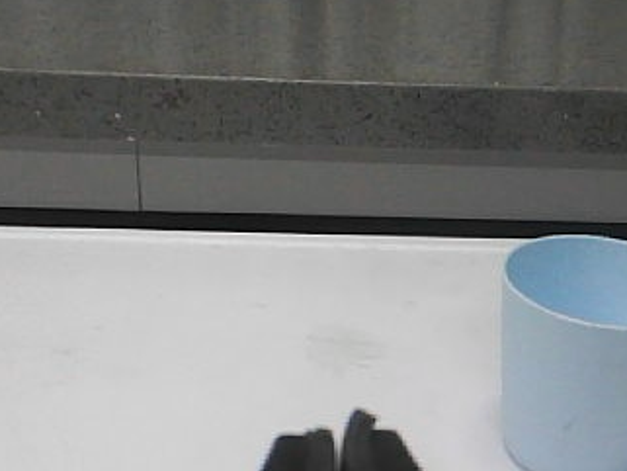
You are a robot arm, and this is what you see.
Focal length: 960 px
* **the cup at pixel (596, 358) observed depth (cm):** 34
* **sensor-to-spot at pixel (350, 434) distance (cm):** 12
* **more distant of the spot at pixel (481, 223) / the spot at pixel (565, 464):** spot at pixel (481, 223)
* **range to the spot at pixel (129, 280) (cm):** 52
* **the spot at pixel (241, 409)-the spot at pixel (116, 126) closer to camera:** spot at pixel (241, 409)
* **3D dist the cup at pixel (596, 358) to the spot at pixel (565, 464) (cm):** 6
